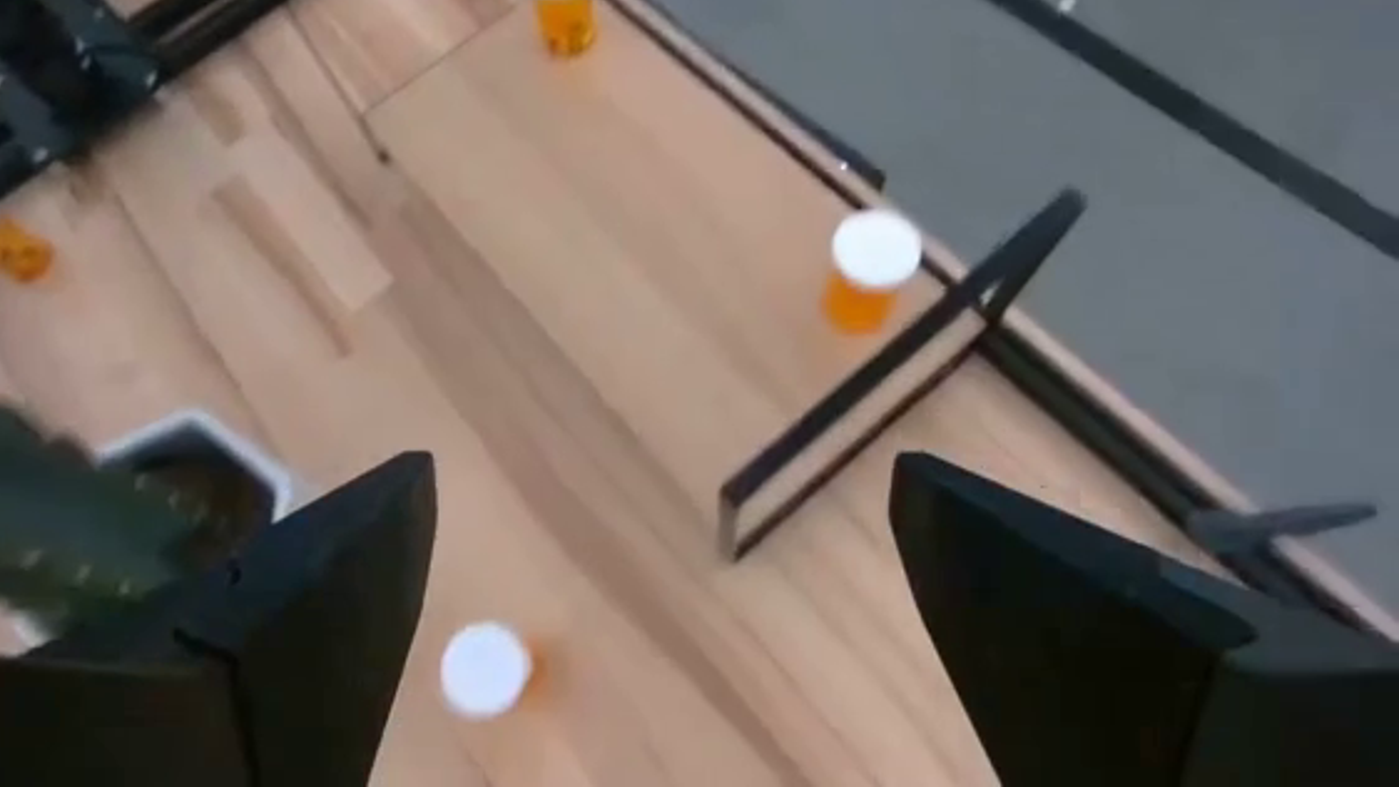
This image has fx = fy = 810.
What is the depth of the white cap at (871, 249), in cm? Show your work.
Real span ≈ 4.4 cm
Endpoints: (832, 249), (919, 249)
Span in the image = 919 - 832 = 87 px
Depth = focal length * real span / span in the image = 810 * 4.4 / 87 = 41.0 cm
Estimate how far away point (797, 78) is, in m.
1.633
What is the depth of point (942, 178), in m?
1.507
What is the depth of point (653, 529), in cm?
49.2
